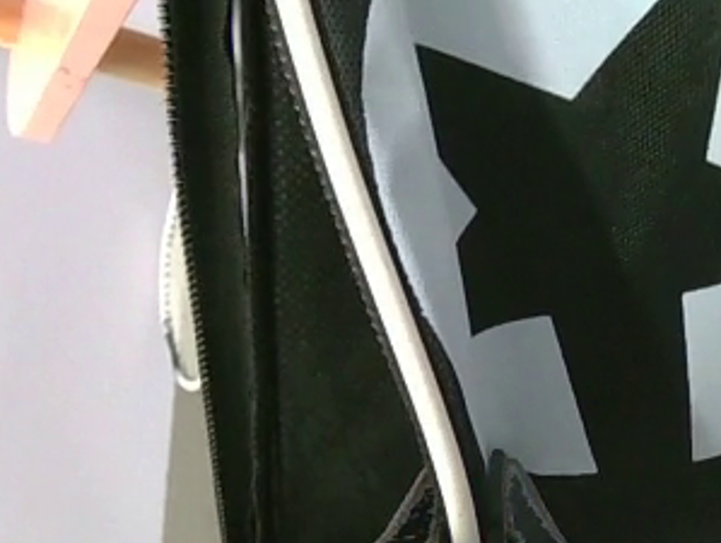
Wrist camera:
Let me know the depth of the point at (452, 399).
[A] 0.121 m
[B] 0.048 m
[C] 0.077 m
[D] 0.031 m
A

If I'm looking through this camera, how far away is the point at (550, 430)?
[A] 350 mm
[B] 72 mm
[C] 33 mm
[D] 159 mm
D

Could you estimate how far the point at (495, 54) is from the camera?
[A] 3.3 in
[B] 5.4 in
B

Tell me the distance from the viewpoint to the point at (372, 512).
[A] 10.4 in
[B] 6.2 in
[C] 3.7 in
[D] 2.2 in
B

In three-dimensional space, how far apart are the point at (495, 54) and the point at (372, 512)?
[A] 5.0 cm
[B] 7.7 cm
B

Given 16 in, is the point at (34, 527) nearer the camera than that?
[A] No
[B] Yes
A

